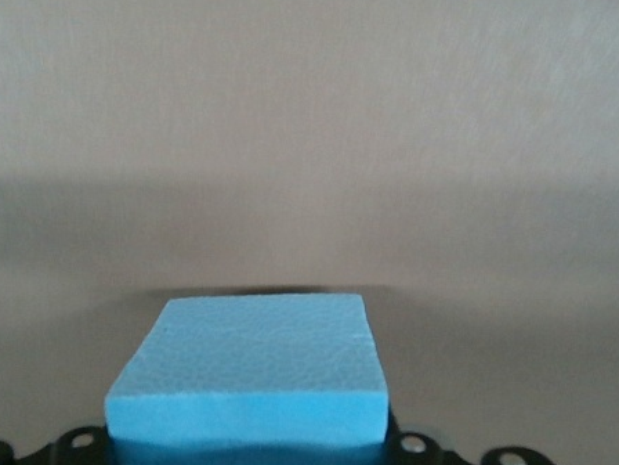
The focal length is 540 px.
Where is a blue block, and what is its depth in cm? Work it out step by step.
Location: (250, 406)
Endpoints: (107, 416), (387, 416)
Size in pixels = 387 - 107 = 280 px
Real size ≈ 6.2 cm
Distance from the camera = focal length * real size / size in pixels = 540 * 6.2 / 280 = 12.0 cm
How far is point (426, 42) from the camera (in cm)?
16.4
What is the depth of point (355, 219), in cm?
17.2
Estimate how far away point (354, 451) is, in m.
0.122
